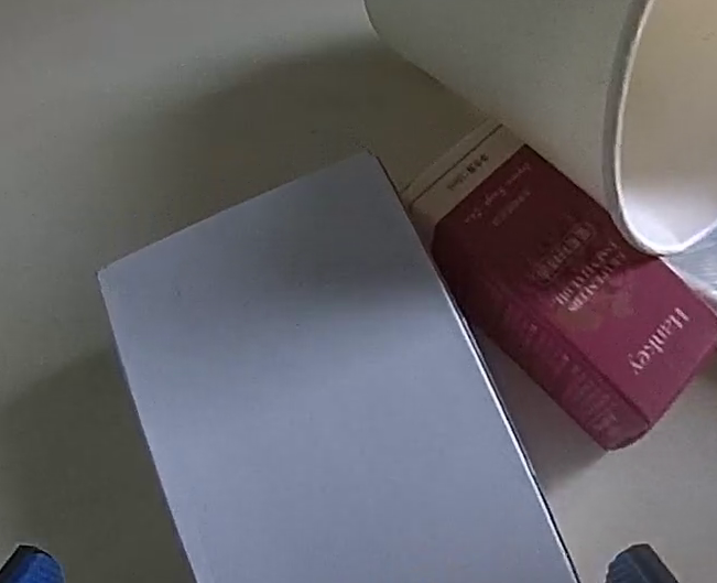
(1) If you measured from the camera, how much farther would the spot at (666, 216) be than the spot at (527, 484) (cm)?
Solution: Approximately 2.4 cm
(2) Depth estimate for the cup located at (552, 31), please. Give it in cm.
Solution: Approximately 9.5 cm
(3) How far from the camera would you say the spot at (377, 382) is (cm)?
Solution: Approximately 10.3 cm
(4) How far is the spot at (344, 498) from where the picture was taken (cm)?
Solution: Approximately 9.6 cm
(5) How far does the spot at (344, 498) sit from the cup located at (552, 31) (cm)?
Solution: Approximately 7.6 cm
(6) Tell me how far into the scene the spot at (415, 381) sits, measured from the camera. Give it in cm.
Solution: Approximately 10.3 cm
(7) Along the viewing direction, how far away is the spot at (655, 291) (cm)?
Solution: Approximately 11.8 cm
